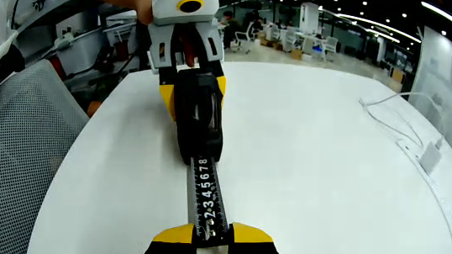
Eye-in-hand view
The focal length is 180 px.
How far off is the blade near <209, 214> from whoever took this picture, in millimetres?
120
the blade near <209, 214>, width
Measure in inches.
0.8
